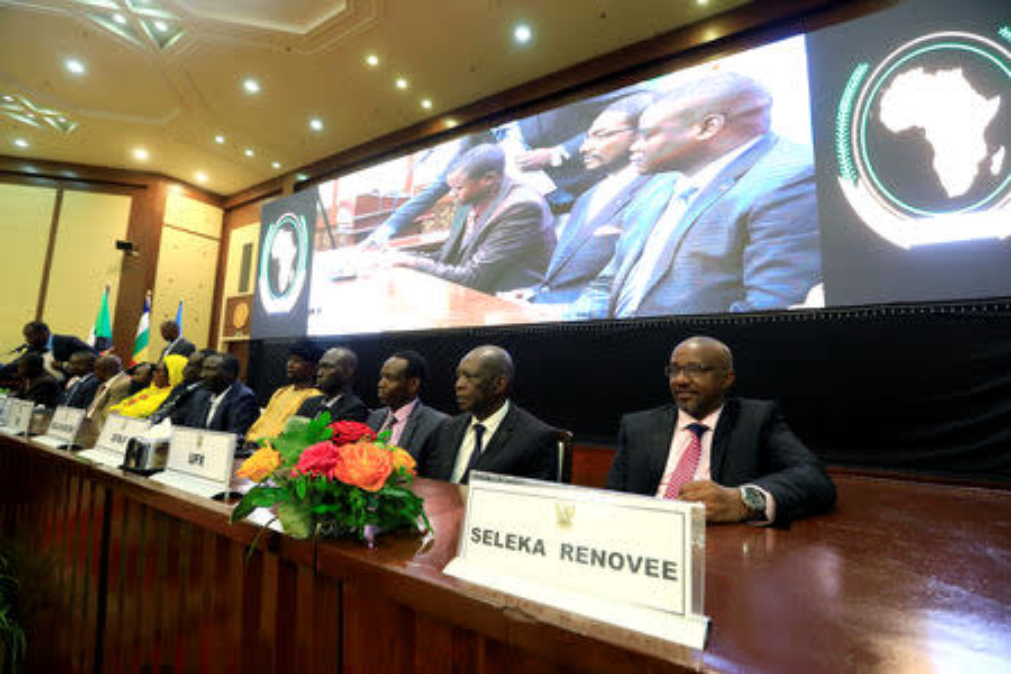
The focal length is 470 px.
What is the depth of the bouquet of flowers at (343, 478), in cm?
75.0
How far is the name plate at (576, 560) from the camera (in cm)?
55.0
